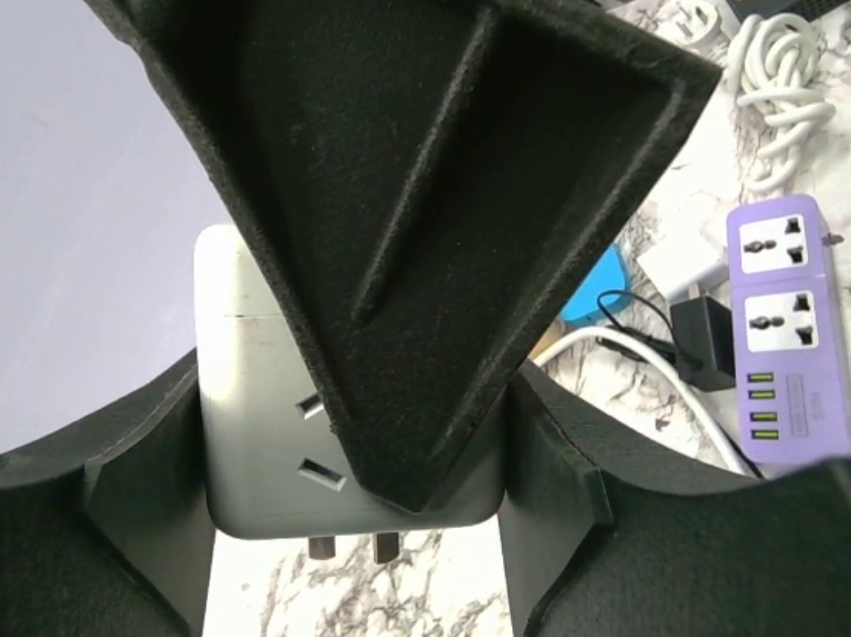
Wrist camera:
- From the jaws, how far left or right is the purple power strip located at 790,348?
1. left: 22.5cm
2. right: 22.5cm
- 2
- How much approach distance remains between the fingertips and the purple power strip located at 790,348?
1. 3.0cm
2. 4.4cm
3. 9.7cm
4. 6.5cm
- 3
